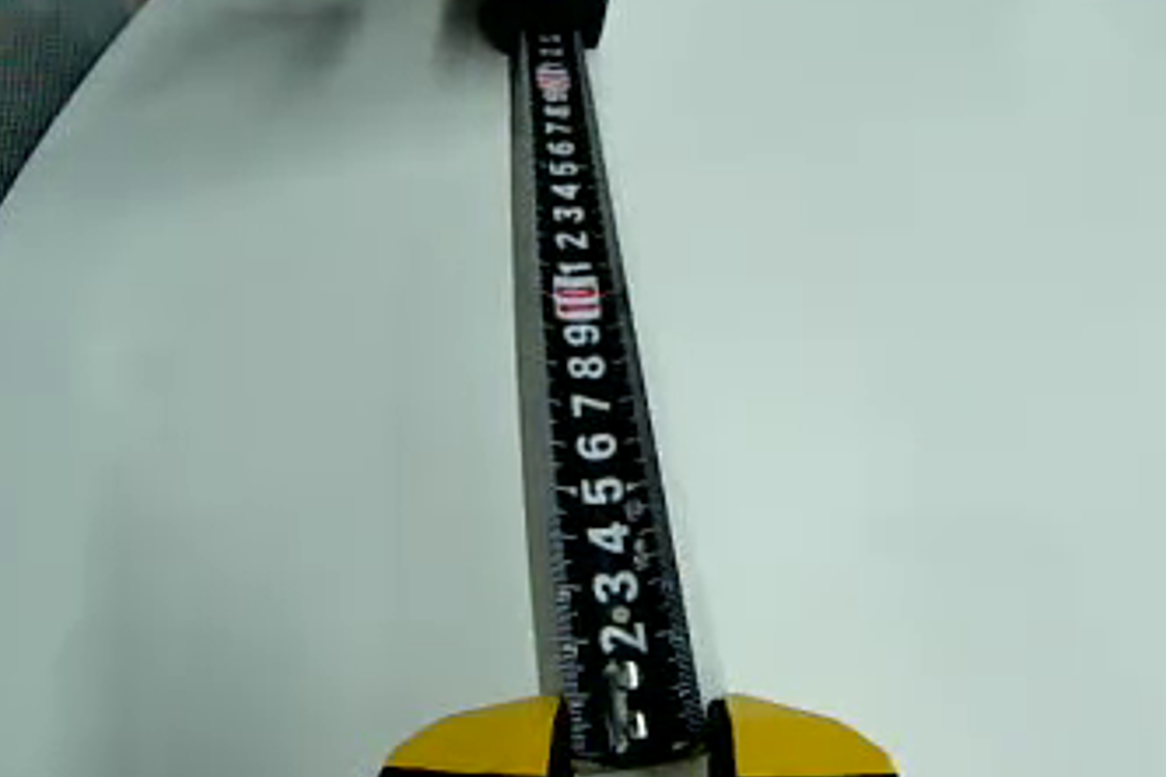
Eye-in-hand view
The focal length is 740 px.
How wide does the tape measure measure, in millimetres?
26 mm

